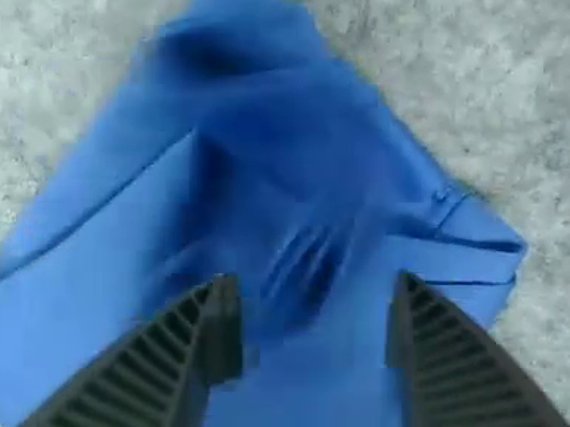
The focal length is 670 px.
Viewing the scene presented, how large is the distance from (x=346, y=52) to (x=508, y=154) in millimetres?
62

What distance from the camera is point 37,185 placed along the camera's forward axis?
23.0 cm

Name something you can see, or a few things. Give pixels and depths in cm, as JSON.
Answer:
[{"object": "folded blue shirt", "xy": [253, 163], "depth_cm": 21.1}]

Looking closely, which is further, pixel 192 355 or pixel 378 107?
pixel 378 107

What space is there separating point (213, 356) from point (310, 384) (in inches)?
3.67

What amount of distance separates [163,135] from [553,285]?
0.131 meters

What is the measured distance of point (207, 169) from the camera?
0.694 ft

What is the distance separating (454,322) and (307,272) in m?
0.095

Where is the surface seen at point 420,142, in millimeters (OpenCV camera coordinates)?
(44, -23, 214)

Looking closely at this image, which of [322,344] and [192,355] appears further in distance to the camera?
[322,344]

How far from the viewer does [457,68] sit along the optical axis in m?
0.213

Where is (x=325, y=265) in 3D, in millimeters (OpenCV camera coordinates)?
(13, 16, 206)

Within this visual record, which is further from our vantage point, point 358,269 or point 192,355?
point 358,269

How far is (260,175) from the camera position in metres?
0.211

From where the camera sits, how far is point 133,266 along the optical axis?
0.702ft

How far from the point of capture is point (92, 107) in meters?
0.228

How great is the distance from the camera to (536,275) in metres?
0.209

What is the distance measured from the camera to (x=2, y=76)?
0.233 metres
